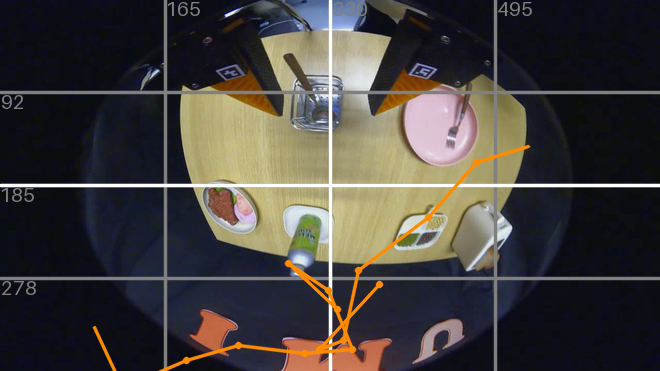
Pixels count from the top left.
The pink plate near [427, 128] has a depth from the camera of 11.6 inches.
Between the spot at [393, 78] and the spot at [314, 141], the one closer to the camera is the spot at [393, 78].
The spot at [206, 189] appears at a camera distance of 15.4 inches.
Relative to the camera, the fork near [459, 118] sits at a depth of 10.5 inches.
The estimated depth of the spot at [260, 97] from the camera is 4.1 inches.
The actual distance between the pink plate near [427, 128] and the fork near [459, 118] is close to 3.8 inches.
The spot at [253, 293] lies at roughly 16.7 inches from the camera.
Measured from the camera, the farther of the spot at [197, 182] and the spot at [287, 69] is the spot at [197, 182].
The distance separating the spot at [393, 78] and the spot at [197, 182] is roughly 22.1 inches.
